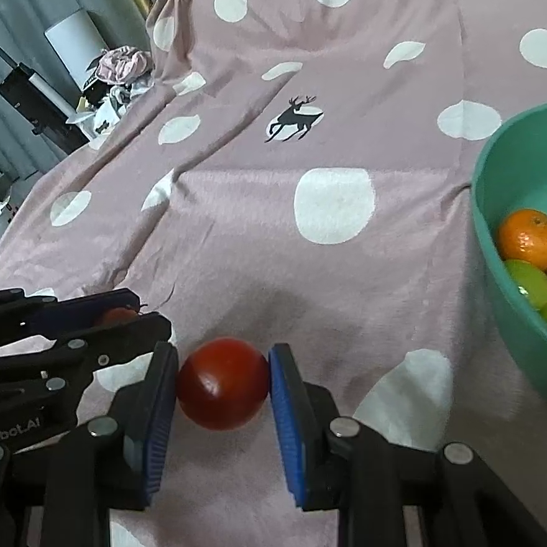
Prompt: Test: the brighter red tomato near (222,384) width greater than 0.01 m?
Response: Yes

Prompt: How far from the camera would you say the brighter red tomato near (222,384) is?
Response: About 0.109 m

